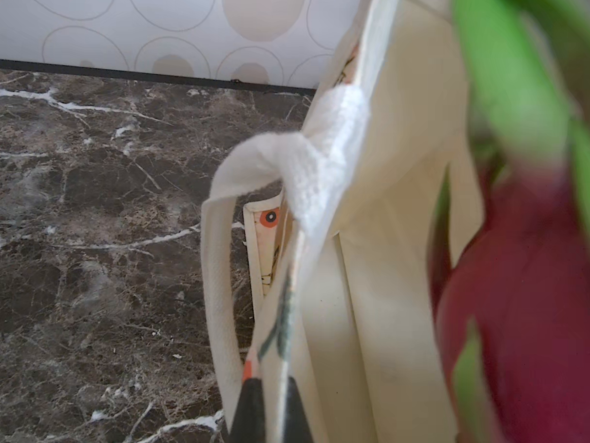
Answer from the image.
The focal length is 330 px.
Is the spot at [210, 407] nearer to the camera than the spot at [81, 136], or the other way round?
the spot at [210, 407]

Estimate the distance between the camera and the spot at [511, 28]. Use inches.
3.6 in

Estimate the distance between the camera and the spot at [289, 97]. Use inches.
18.5 in

Which is farther away in this picture, the spot at [500, 96] or the spot at [15, 192]?
the spot at [15, 192]

What's the depth to the spot at [49, 221]? Use inches.
11.7 in

